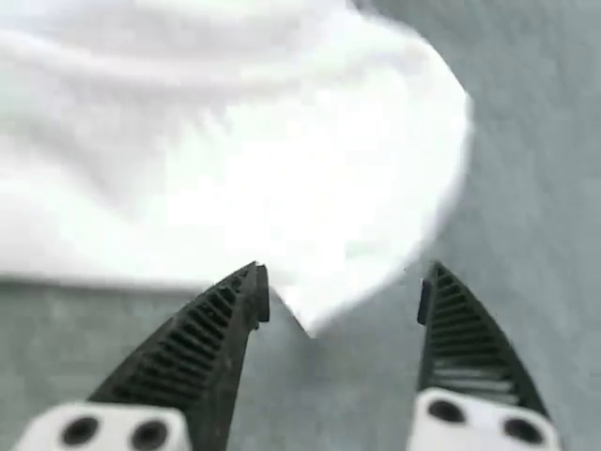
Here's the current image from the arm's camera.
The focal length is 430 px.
### Now determine: pixel column 53, row 73 or pixel column 286, row 412, which is farther from the camera?
pixel column 286, row 412

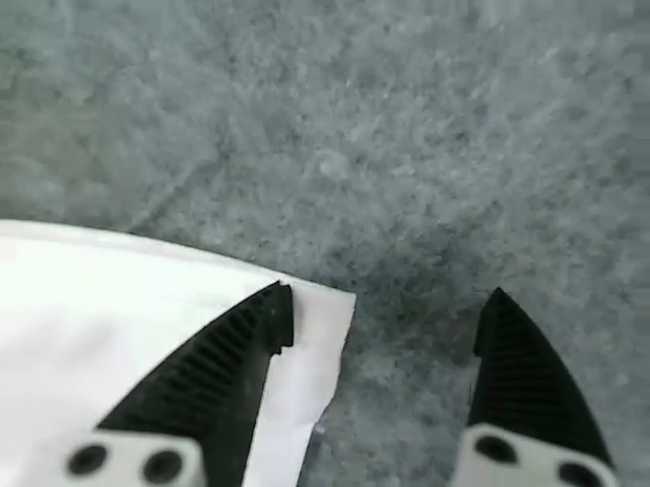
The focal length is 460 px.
### Now determine: pixel column 517, row 435 or pixel column 269, row 194, which is farther from the camera?
pixel column 269, row 194

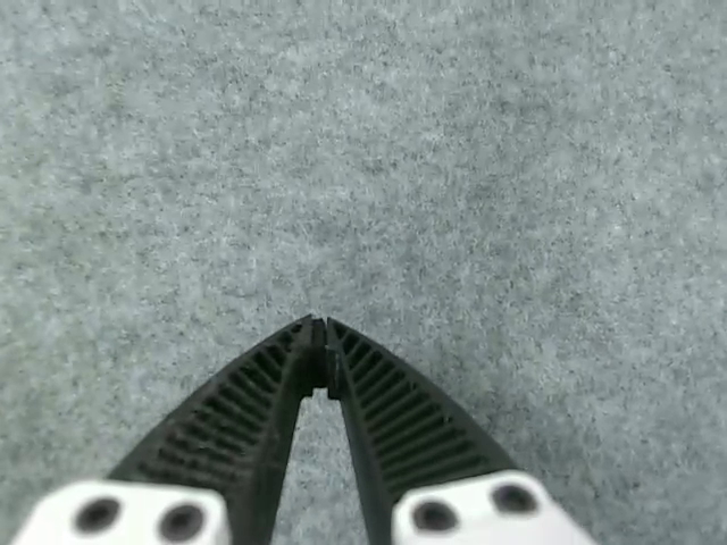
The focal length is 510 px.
### Now determine: pixel column 441, row 444 or pixel column 50, row 169, which is farther from the camera?
pixel column 50, row 169

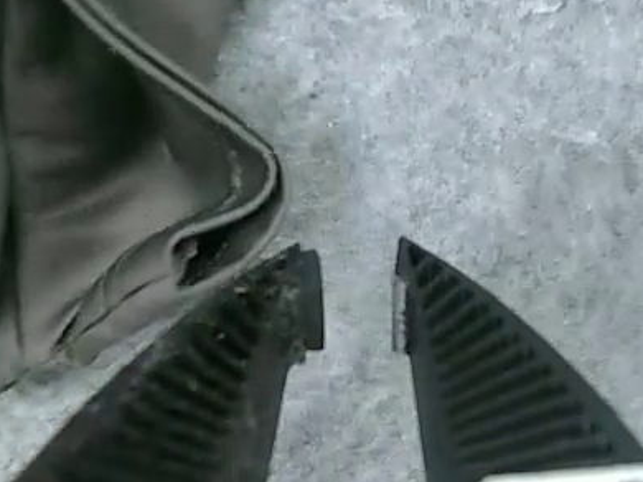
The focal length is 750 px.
### Now determine: pixel column 277, row 345 or pixel column 2, row 350, which is farther from the camera?
pixel column 2, row 350

